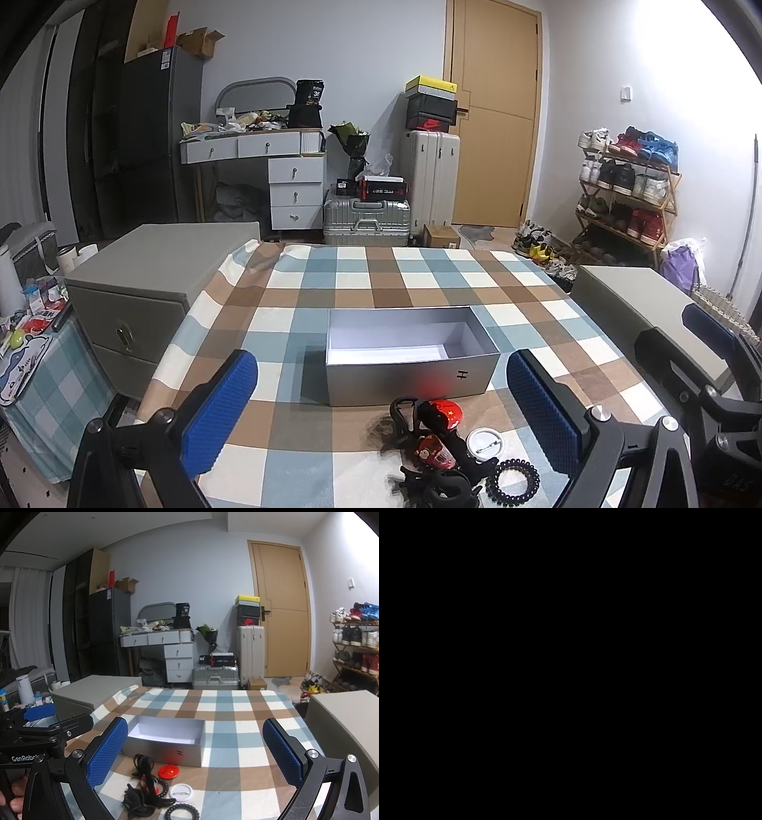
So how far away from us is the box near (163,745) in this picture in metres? Roughly 0.28 m.
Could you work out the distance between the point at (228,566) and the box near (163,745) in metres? approx 2.38 m
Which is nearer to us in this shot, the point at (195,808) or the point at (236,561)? The point at (195,808) is in front.
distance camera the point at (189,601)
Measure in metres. Roughly 2.17 m.
